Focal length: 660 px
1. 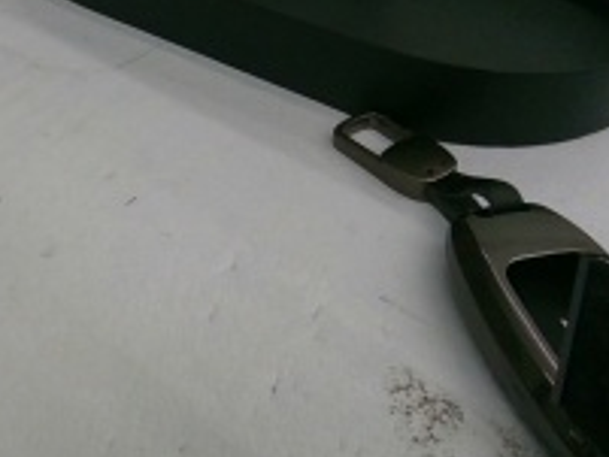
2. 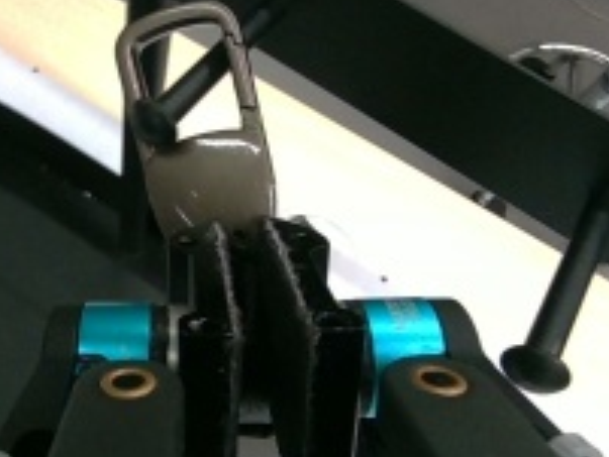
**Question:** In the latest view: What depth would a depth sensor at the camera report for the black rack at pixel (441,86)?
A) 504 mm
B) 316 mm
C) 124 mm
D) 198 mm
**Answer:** C) 124 mm

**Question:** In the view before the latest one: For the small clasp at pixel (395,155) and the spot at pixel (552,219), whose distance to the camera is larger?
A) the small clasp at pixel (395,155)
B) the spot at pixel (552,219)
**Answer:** A) the small clasp at pixel (395,155)

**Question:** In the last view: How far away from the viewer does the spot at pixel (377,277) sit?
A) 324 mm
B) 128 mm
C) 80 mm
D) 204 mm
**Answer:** A) 324 mm

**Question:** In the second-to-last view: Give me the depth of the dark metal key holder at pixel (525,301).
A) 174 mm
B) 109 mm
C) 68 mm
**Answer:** A) 174 mm

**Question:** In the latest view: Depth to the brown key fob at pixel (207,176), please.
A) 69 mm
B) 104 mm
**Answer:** B) 104 mm

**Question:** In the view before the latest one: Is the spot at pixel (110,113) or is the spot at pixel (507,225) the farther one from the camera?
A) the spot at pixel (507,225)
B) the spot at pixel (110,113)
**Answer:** B) the spot at pixel (110,113)

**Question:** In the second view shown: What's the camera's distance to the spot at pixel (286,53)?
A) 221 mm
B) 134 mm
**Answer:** B) 134 mm

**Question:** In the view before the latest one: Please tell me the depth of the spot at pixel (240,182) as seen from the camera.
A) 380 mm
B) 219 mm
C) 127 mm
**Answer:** B) 219 mm

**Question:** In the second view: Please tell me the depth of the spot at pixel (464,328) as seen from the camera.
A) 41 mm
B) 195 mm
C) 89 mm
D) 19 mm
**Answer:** C) 89 mm

